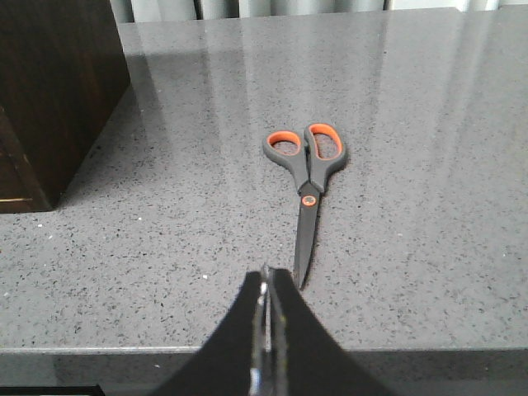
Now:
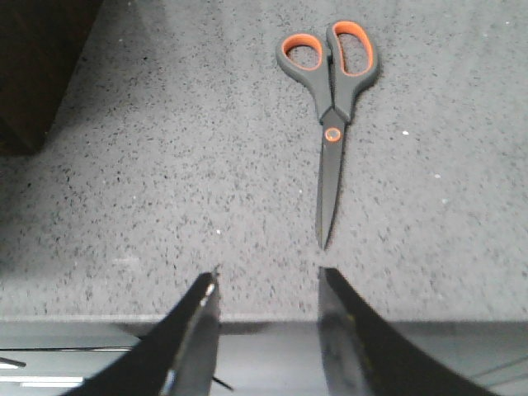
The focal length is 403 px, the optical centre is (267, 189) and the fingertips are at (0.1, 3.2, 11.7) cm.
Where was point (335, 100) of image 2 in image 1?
[311, 176]
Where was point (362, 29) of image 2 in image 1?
[333, 129]
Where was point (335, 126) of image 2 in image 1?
[311, 194]
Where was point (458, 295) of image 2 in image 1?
[423, 327]
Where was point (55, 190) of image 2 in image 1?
[58, 244]
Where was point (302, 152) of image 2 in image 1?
[283, 215]
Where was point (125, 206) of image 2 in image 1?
[121, 256]
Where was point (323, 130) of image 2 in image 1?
[301, 198]
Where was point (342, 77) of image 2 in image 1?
[317, 160]
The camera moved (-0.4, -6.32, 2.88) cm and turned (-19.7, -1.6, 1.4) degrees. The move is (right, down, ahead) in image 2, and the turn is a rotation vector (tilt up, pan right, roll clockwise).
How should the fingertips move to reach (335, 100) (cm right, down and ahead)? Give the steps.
Same point in image 1: (311, 176)
Lens distortion: small
Corrected for the turn = (311, 176) rotated by (19.7, 1.6, -1.4) degrees = (324, 28)
Shift in y = 28 - 100 = -72 px
Pixels from centre = 28 - 189 = -161 px
Depth = (focal length * move down - pixels from centre * move ahead) / shift = (403 * (-6.32) - (-161) * 2.88) / (-72) = (-2546.96 - (-463.68)) / (-72) = -2083.28 / (-72) = 28.9 cm
Right of the camera = (x - centre x) * depth / focal length = (335 - 267) * 28.9 / 403 = 4.9 cm
Down from the camera = (y - centre y) * depth / focal length = (100 - 189) * 28.9 / 403 = -6.4 cm
From the fingertips = (right, down, depth) - fingertips = (4.9, -6.4, 28.9) - (0.1, 3.2, 11.7) = (4.8, -9.6, 17.2) cm
Between the fingers? no
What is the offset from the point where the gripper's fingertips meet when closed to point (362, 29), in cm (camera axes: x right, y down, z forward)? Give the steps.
Same point in image 1: (333, 129)
Lens distortion: small
Corrected for the turn = (333, 129) rotated by (19.7, 1.6, -1.4) degrees = (350, -30)
Shift in y = -30 - 29 = -59 px
Pixels from centre = -30 - 189 = -219 px
Depth = (focal length * move down - pixels from centre * move ahead) / shift = (403 * (-6.32) - (-219) * 2.88) / (-59) = (-2546.96 - (-630.72)) / (-59) = -1916.24 / (-59) = 32.5 cm
Right of the camera = (x - centre x) * depth / focal length = (362 - 267) * 32.5 / 403 = 7.7 cm
Down from the camera = (y - centre y) * depth / focal length = (29 - 189) * 32.5 / 403 = -12.9 cm
From the fingertips = (right, down, depth) - fingertips = (7.7, -12.9, 32.5) - (0.1, 3.2, 11.7) = (7.6, -16.1, 20.8) cm
Between the fingers? no
